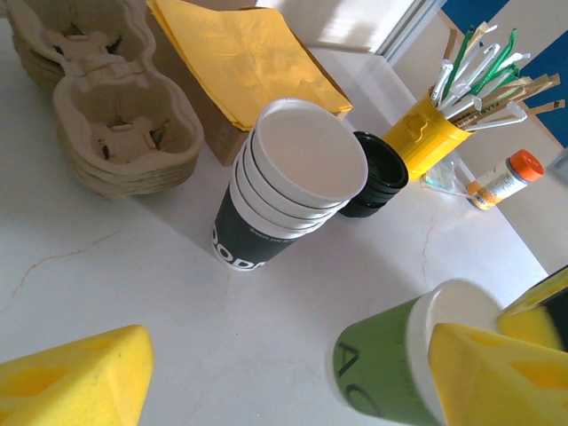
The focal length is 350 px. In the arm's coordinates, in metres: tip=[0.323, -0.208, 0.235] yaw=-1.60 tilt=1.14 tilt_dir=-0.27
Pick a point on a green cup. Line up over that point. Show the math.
Green cup: pixel (382, 368)
Spot straight below the gripper: (156, 421)
Gap right in the image ≈ 0.107 m
Gap up in the image ≈ 0.020 m
Image right, in the arm's axes = (cos(yaw), sin(yaw)) = (cos(-1.60), sin(-1.60)) = (-0.029, -1.000)
Image up, in the arm's axes = (-sin(yaw), cos(yaw)) = (1.000, -0.029)
Move = gap right × image right + gap up × image up = 0.107 × (-0.029, -1.000) + 0.020 × (1.000, -0.029) = (0.017, -0.108) m
Target = tip + move = (0.323, -0.208) + (0.017, -0.108) = (0.340, -0.316) m
Length of the move = √(0.017² + (-0.108)²) = 0.109 m
Lined up to begin with (within 0.02 m)? 0.109 ≥ 0.02, so no
